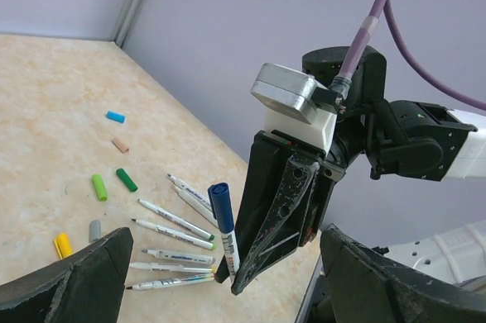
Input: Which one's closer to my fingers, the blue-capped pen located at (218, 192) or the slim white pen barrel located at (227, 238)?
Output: blue-capped pen
